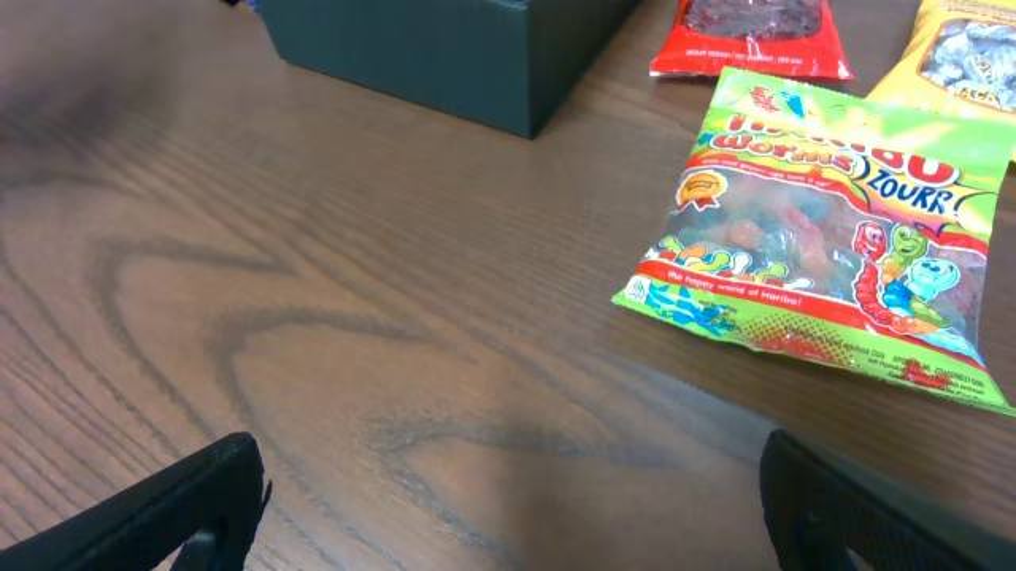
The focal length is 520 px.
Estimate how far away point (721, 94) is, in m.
0.300
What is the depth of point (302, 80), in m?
0.351
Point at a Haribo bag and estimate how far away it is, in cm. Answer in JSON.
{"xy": [770, 37], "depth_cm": 30.2}
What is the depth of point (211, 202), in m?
0.290
